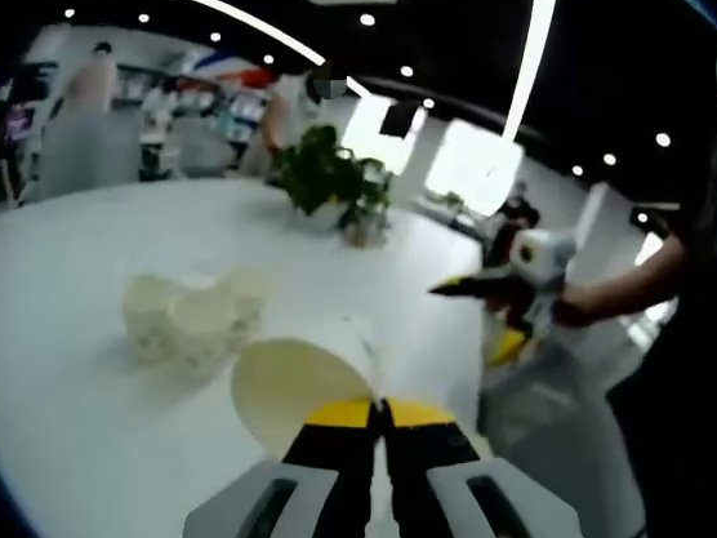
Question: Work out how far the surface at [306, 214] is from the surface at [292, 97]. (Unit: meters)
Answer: About 0.98 meters

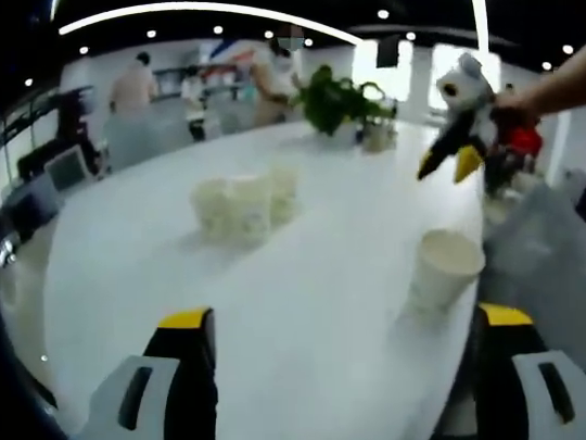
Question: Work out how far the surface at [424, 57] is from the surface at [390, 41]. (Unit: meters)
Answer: About 3.31 meters

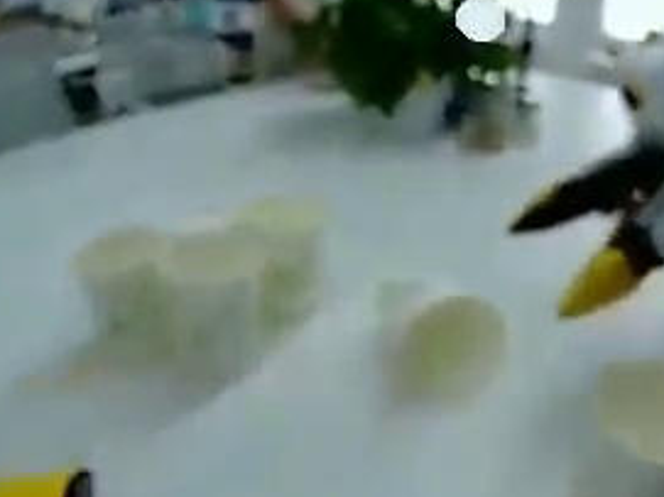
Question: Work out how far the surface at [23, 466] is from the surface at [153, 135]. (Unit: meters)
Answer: About 0.81 meters

